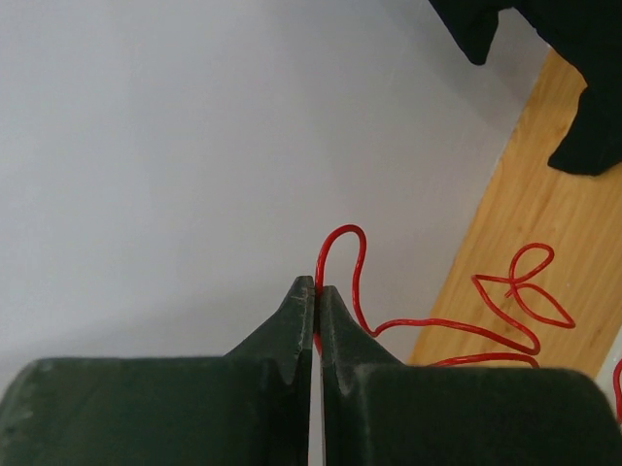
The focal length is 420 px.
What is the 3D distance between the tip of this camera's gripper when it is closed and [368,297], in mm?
530

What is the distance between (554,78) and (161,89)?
554mm

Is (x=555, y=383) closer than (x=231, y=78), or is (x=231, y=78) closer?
(x=555, y=383)

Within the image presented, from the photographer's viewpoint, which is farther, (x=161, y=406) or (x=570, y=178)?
(x=570, y=178)

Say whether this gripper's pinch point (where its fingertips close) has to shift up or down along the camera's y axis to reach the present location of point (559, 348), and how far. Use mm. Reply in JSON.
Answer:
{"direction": "down", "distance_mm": 119}

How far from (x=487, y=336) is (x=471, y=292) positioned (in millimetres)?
81

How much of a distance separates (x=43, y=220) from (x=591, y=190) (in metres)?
0.665

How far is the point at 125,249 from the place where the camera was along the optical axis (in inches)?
20.80

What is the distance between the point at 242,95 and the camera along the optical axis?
20.51 inches

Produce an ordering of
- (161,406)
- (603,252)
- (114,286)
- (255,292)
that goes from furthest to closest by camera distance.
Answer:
1. (255,292)
2. (114,286)
3. (603,252)
4. (161,406)

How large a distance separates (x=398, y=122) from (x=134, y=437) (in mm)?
607

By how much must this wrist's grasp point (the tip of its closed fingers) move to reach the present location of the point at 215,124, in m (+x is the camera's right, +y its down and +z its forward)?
(-0.120, -0.153, 0.371)

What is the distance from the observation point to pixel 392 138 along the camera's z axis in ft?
1.967

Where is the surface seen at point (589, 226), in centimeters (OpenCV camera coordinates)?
(34.3, -0.8, 50.4)

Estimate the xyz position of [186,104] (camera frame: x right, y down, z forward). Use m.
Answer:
(-0.149, -0.154, 0.504)

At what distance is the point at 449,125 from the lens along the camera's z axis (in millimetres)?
622

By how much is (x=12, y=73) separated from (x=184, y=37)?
0.597 ft

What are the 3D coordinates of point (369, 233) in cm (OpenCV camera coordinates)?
(8.9, 0.1, 63.2)

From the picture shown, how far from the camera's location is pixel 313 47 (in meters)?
0.530

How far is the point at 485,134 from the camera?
64.7 centimetres

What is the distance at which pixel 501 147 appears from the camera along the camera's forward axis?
66.3cm

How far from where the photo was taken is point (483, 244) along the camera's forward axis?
646mm

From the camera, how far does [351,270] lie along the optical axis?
2.095 feet

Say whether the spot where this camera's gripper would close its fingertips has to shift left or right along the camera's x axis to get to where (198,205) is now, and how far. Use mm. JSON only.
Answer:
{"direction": "left", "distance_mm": 146}

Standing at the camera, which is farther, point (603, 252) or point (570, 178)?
point (570, 178)

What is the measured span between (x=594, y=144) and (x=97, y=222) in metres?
0.611

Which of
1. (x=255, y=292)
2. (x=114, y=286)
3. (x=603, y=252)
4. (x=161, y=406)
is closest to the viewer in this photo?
(x=161, y=406)
